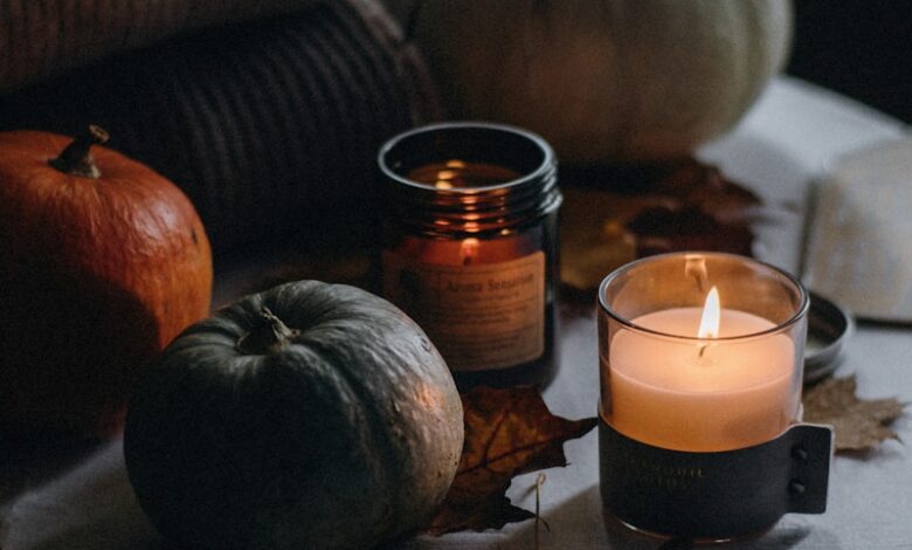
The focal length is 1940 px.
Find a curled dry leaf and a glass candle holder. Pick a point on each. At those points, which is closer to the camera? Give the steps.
Curled dry leaf: at (649, 215), depth ~ 92.9 cm
Glass candle holder: at (706, 398), depth ~ 67.8 cm
Depths: 67.8 < 92.9
Closer: glass candle holder
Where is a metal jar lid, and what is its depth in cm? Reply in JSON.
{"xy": [824, 337], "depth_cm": 82.0}
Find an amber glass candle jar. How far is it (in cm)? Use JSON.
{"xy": [476, 247], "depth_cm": 76.4}
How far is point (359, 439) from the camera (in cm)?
65.9
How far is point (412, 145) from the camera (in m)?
0.81
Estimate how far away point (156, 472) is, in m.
0.67
